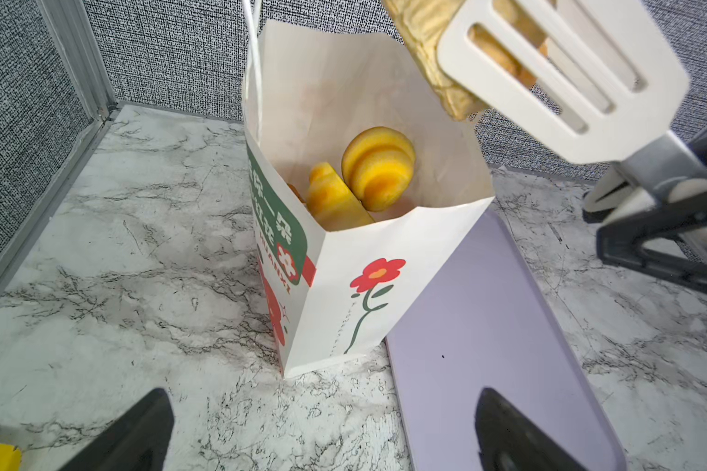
- Lateral shift needed to align the end effector with the white paper bag @ (367, 290)?
- Right: 35 mm.
- Compute the distance along the gripper's forward axis from the finger tips to the white paper bag @ (367, 290).
- 110 mm.
